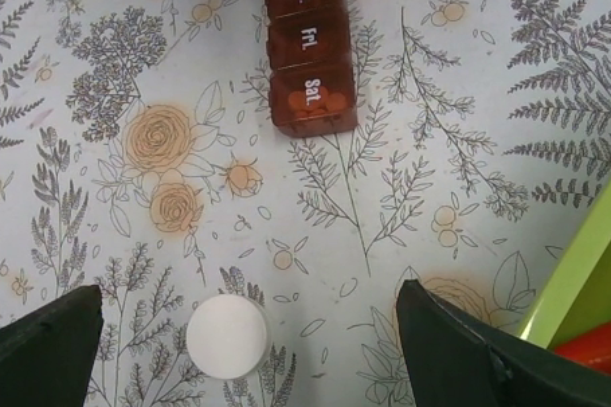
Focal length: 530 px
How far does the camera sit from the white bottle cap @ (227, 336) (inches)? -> Roughly 9.4 inches.
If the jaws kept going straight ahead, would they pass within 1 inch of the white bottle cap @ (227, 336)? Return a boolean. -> False
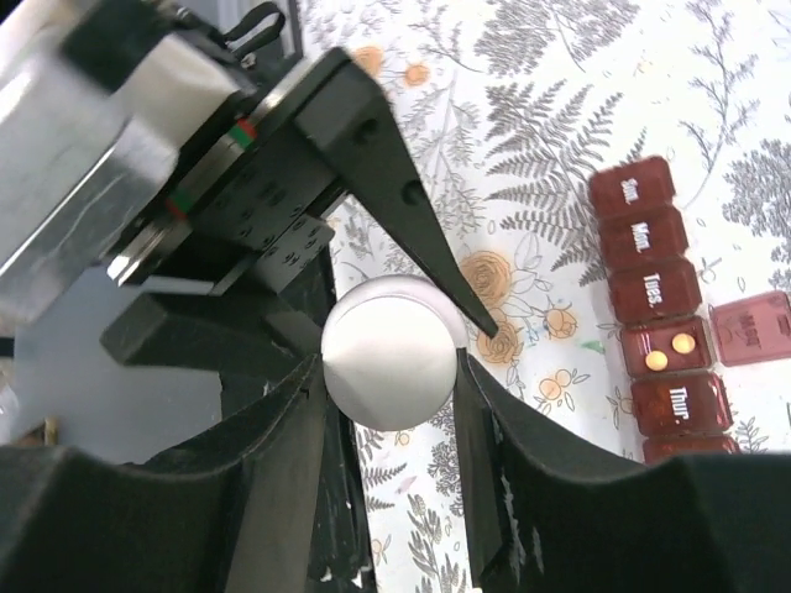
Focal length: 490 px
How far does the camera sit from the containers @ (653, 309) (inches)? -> Roughly 9.5 inches.
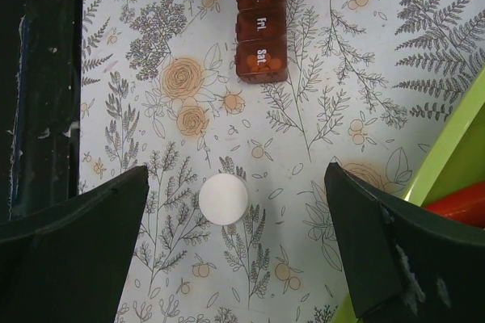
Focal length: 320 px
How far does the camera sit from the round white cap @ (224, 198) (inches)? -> Roughly 9.3 inches.
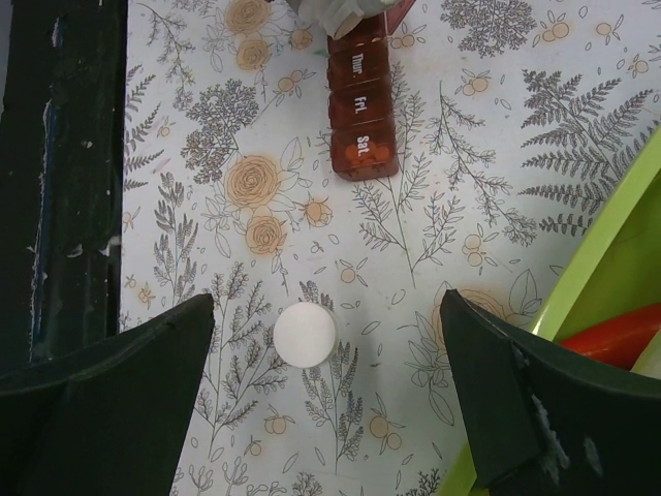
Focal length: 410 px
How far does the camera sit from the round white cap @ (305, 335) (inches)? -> Roughly 9.4 inches.
